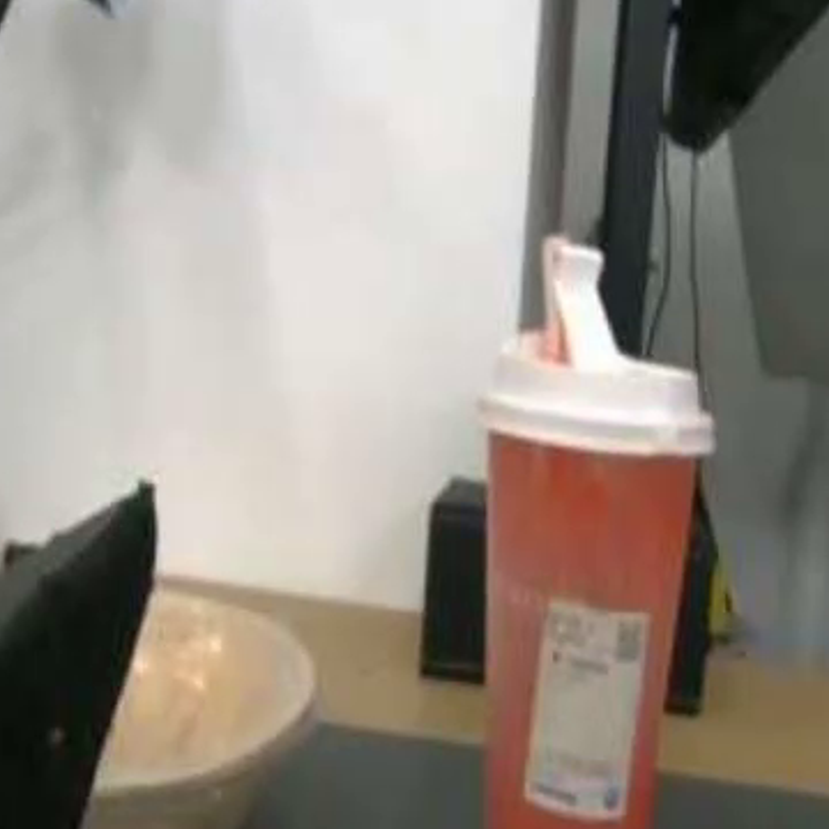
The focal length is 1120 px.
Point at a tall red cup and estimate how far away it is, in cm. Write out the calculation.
Position in the image: (602, 434)
Edge pixels: (489, 629), (671, 657)
Apparent size = √((671 − 489)² + (657 − 629)²) = 184 px
Physical size ≈ 6.7 cm
Depth = focal length × physical size / apparent size = 1120 × 6.7 / 184 = 40.8 cm
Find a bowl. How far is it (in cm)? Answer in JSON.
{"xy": [217, 698], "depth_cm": 56.3}
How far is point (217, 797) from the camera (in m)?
0.43
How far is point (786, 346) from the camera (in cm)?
217.5
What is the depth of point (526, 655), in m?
0.40
